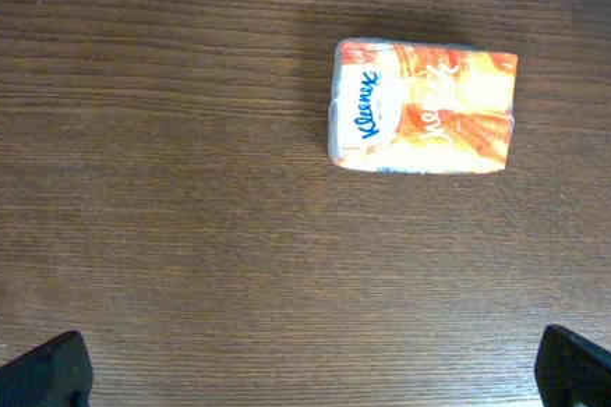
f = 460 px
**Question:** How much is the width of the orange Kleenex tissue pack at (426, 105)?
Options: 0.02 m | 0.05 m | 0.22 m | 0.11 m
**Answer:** 0.05 m

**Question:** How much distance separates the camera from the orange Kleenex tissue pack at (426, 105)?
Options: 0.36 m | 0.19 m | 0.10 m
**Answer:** 0.19 m

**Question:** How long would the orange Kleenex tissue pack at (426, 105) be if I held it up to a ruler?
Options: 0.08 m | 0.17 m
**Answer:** 0.08 m

